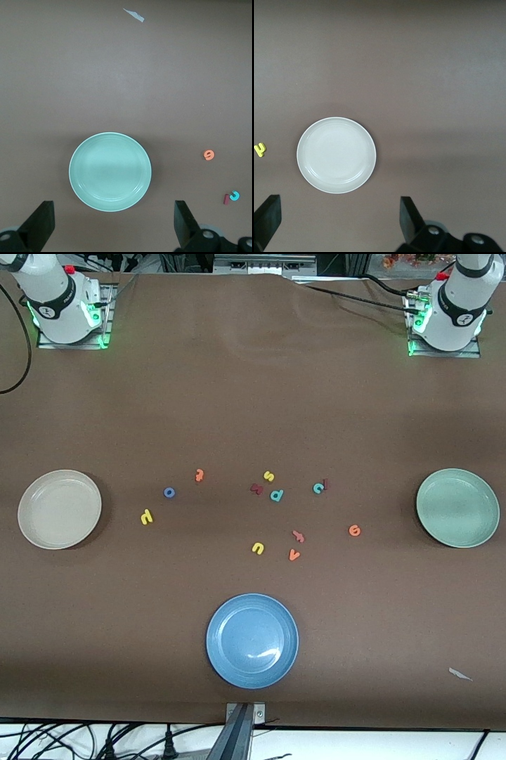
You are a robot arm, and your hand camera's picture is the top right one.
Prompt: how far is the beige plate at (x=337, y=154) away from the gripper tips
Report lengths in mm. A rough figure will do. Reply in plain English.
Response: Around 368 mm, I'd say.

